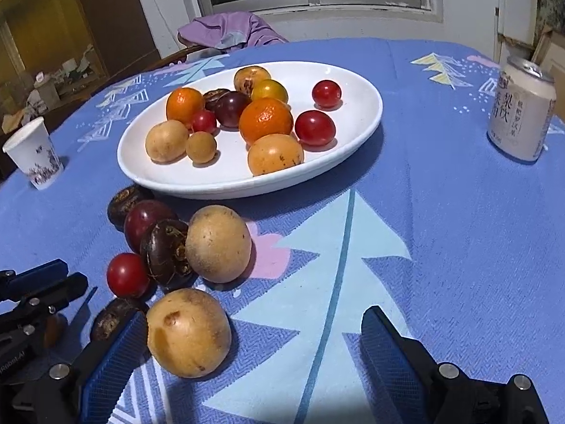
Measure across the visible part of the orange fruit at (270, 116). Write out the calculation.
True span ≈ 4.3 cm
Endpoints: (238, 126), (290, 111)
Apparent span = √((290 − 238)² + (126 − 111)²) = 54 px
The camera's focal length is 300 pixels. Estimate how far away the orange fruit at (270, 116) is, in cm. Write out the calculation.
Depth = focal length × true span / apparent span = 300 × 4.3 / 54 = 23.9 cm
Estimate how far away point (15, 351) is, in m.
0.093
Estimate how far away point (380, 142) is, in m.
0.239
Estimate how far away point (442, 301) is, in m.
0.137
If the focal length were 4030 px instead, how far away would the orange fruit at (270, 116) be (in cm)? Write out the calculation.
Depth = focal length × true span / apparent span = 4030 × 4.3 / 54 = 320.9 cm
